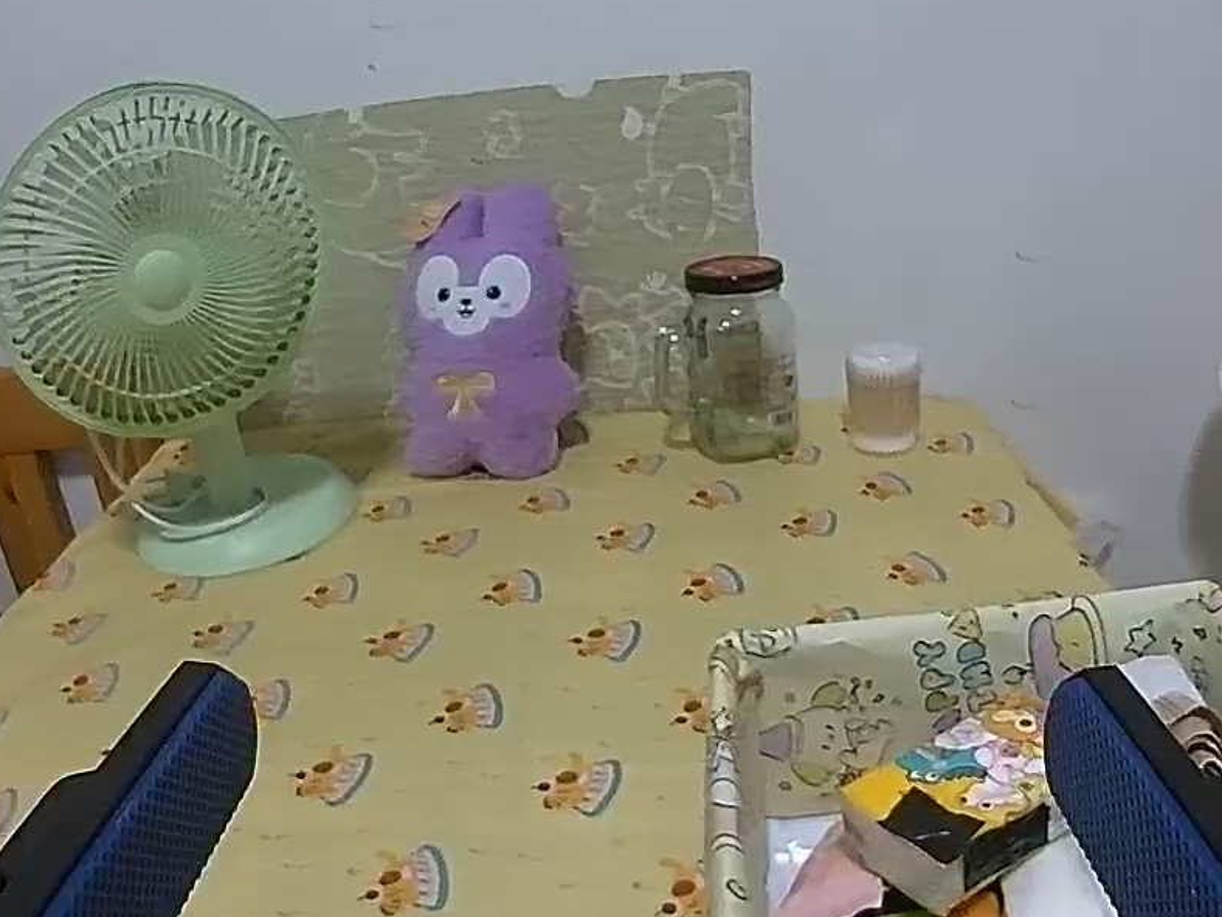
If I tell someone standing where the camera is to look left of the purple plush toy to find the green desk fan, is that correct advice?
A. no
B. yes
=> B
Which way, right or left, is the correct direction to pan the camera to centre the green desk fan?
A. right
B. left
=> B
